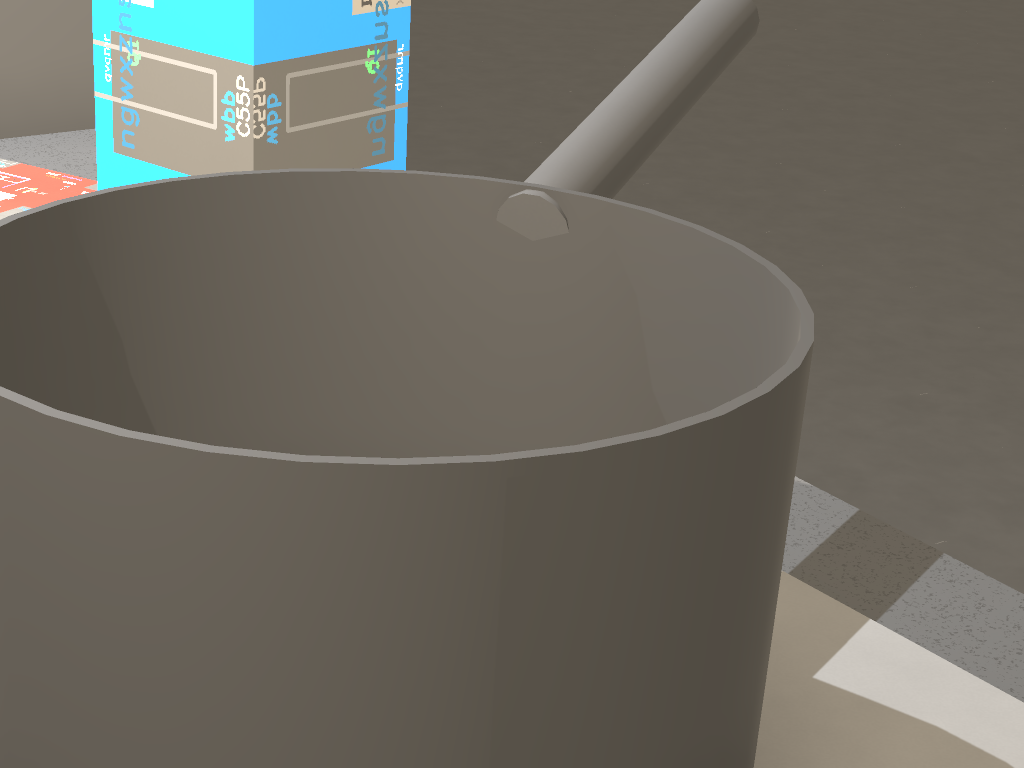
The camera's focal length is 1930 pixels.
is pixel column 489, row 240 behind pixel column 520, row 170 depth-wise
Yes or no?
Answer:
No
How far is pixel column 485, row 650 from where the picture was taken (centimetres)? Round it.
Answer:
That's 36 cm.
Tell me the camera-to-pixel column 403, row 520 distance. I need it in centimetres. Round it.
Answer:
35 cm from the camera.
